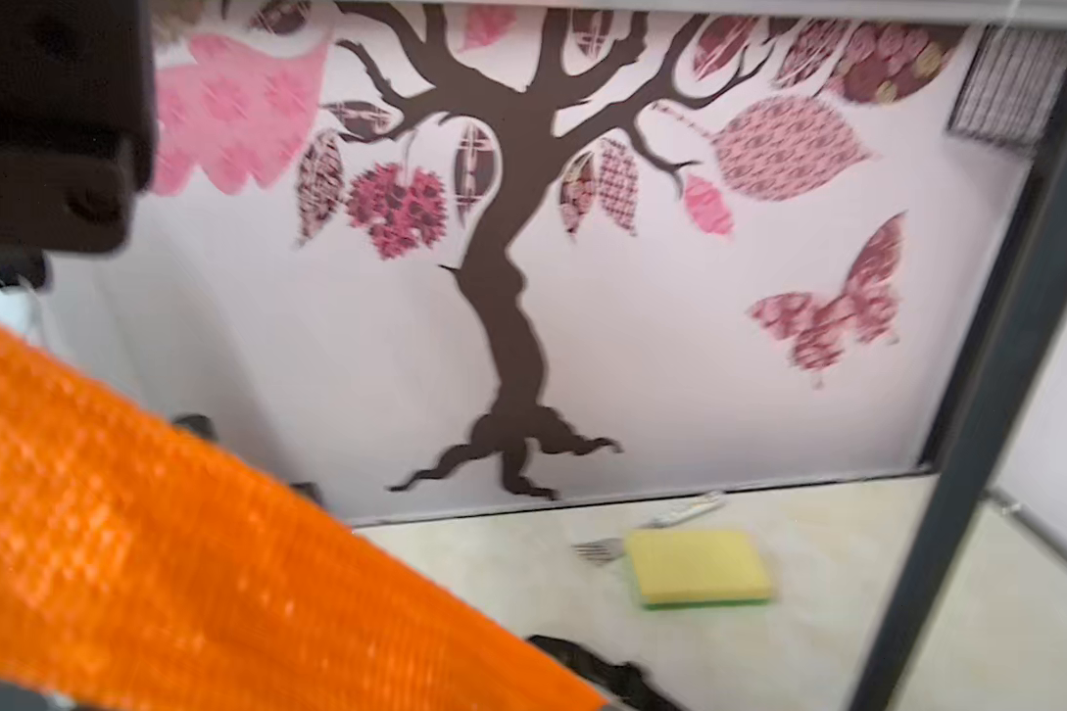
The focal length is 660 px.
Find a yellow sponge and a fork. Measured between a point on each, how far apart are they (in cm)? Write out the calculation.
Yellow sponge: pixel (695, 568), depth ≈ 58.1 cm
Fork: pixel (603, 548), depth ≈ 61.8 cm
Difference across the image ≈ 7.7 cm
Depth difference = 61.8 - 58.1 = 3.7 cm
Total distance = sqrt(difference across the image^2 + depth difference^2) = sqrt(7.7^2 + 3.7^2) = 8.5 cm
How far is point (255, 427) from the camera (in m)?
0.65
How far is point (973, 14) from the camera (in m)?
0.55
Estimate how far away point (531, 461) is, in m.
0.72
